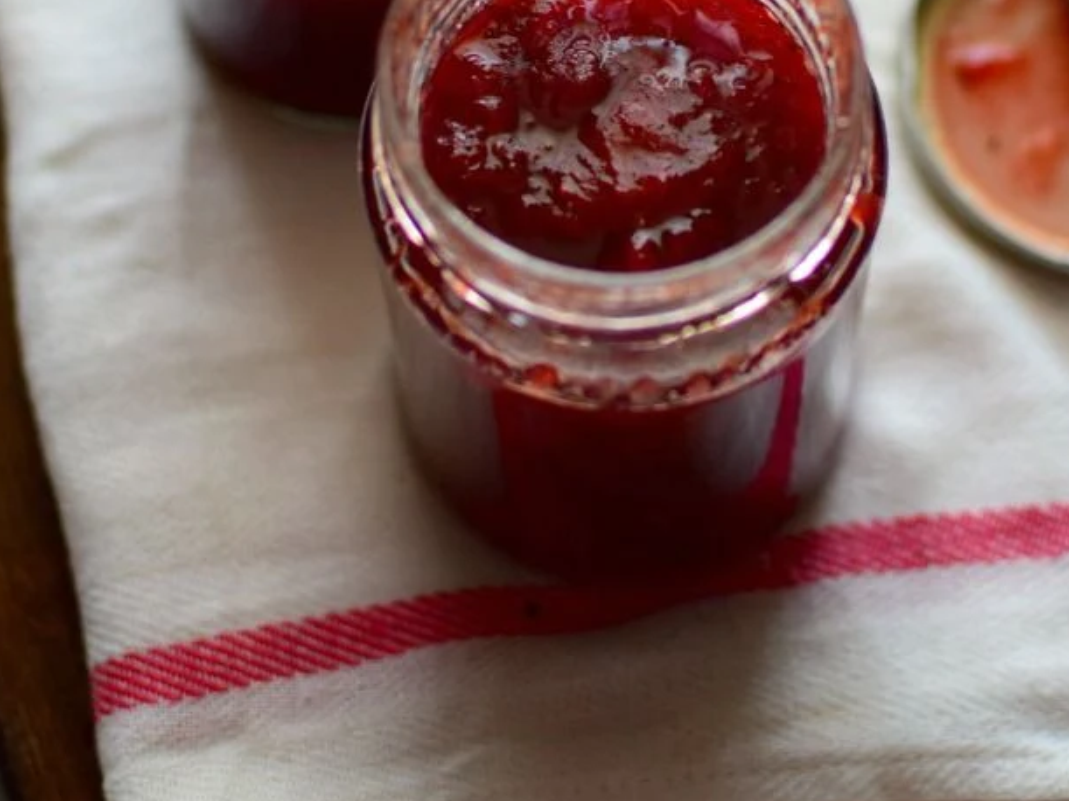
- In this picture, how far from the camera is the glass jar near (625, 350)? Roughly is fine.
- The camera is 16 inches from the glass jar near (625, 350).
- If I drew a straight line from the jar rim near (585, 285) to the spot at pixel (677, 682), how long would it be? Roughly is fine.
- Roughly 3 inches.
- Can you tell me whether the spot at pixel (942, 583) or the jar rim near (585, 285) is closer to the camera?
- The jar rim near (585, 285) is nearer the lens.
- Depth estimate for the spot at pixel (319, 151), please. Roughly is fine.
- Roughly 19 inches.
- How far away from the viewer does the spot at pixel (677, 682) sit? Roughly is fine.
- It's about 18 inches away.
